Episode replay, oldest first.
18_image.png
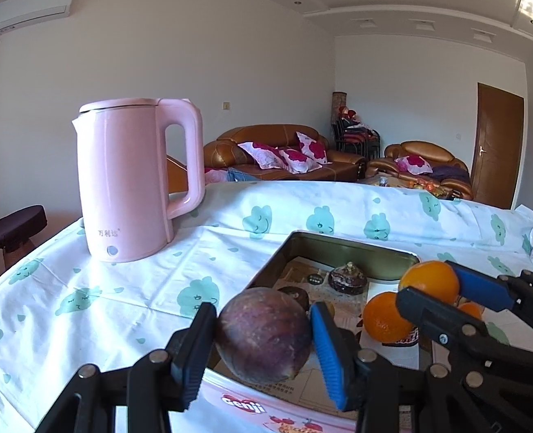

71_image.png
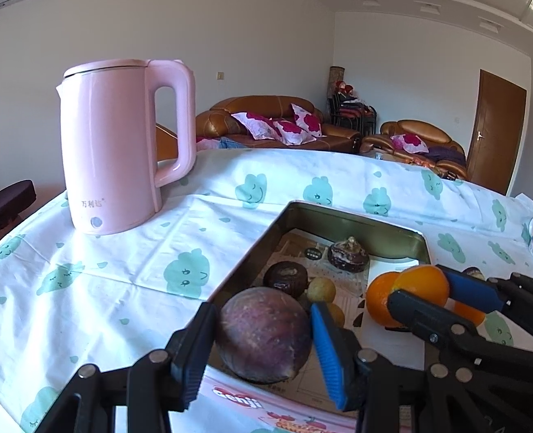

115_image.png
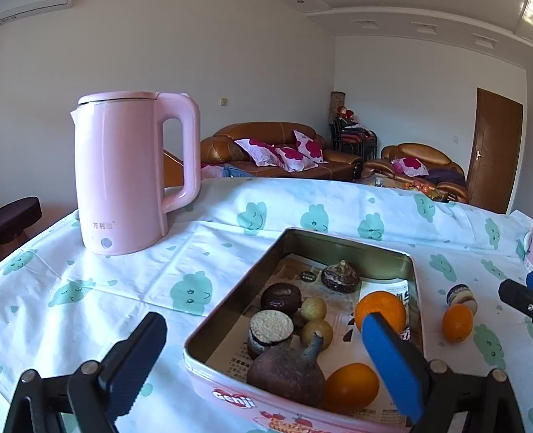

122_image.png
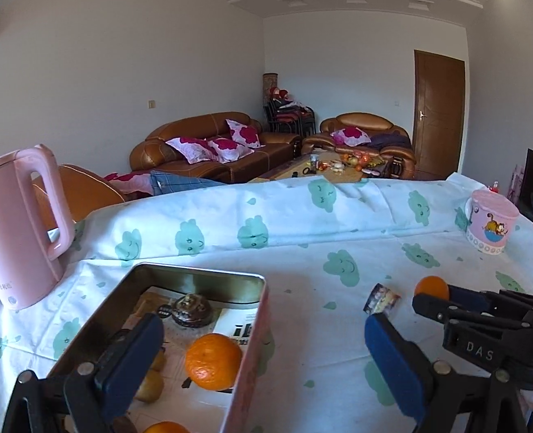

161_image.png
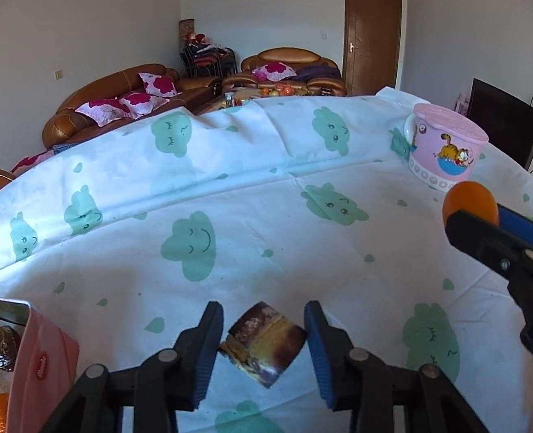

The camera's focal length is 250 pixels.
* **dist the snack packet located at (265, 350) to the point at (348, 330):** 6 cm.
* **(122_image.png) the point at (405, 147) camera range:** 291 cm.
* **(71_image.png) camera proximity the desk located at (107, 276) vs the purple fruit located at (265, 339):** The purple fruit.
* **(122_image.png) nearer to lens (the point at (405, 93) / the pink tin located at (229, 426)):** The pink tin located at (229, 426).
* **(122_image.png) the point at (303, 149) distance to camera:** 326 cm.
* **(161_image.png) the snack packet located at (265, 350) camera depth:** 9 cm.
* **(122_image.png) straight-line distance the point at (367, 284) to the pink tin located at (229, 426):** 22 cm.
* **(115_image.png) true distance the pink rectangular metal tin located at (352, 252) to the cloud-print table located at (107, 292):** 28 cm.
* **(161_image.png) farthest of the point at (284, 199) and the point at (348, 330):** The point at (284, 199).
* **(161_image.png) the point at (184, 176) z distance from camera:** 23 cm.
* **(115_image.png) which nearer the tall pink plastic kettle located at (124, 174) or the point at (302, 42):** The tall pink plastic kettle located at (124, 174).
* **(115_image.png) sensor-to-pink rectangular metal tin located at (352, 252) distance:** 27 cm.
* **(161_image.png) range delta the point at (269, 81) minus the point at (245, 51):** -57 cm.
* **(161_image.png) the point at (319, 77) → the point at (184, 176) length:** 313 cm.
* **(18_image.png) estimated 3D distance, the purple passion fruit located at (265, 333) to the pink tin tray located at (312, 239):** 20 cm.
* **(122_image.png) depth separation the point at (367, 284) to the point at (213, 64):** 265 cm.
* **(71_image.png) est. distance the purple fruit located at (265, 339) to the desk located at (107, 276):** 19 cm.
